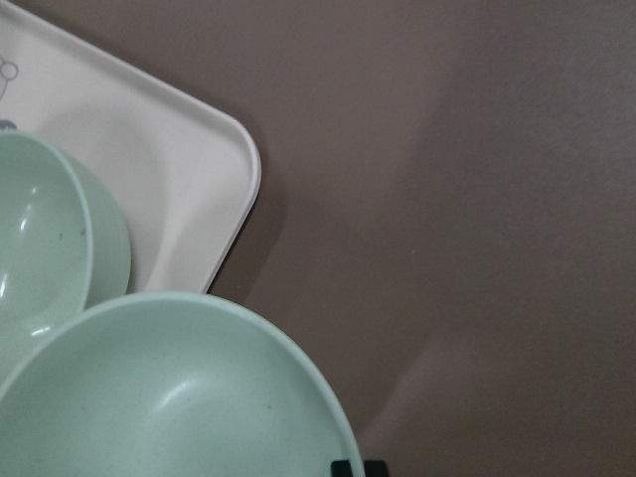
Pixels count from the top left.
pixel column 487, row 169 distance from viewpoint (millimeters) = 223
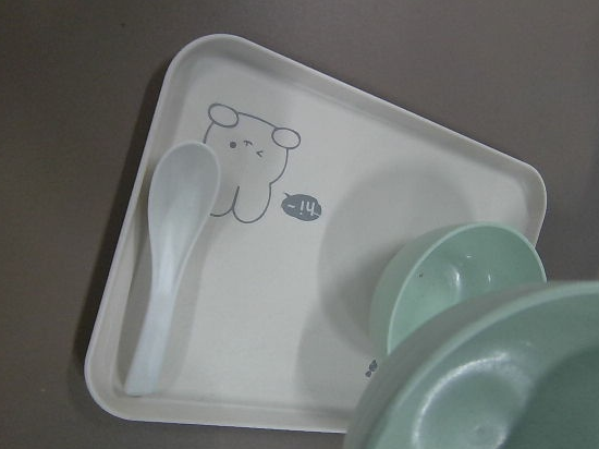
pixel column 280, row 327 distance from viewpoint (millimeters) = 325
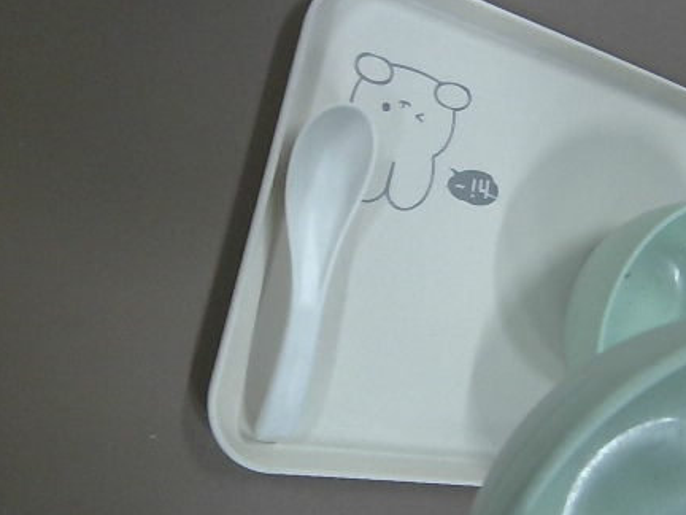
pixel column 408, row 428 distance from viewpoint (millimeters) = 353
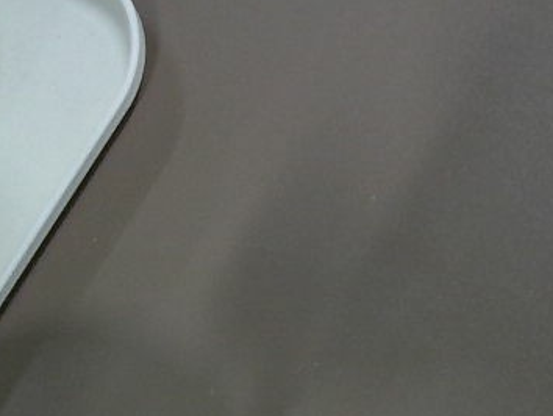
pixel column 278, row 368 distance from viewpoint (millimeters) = 219
